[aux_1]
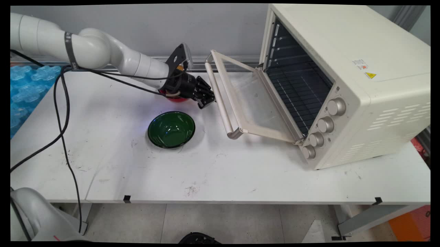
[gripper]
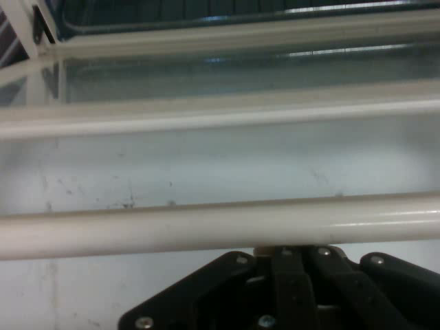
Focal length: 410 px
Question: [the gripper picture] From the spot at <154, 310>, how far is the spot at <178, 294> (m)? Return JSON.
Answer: {"result_m": 0.009}

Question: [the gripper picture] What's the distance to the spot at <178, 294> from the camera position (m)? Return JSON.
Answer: {"result_m": 0.110}

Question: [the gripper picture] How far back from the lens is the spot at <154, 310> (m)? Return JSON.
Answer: {"result_m": 0.102}

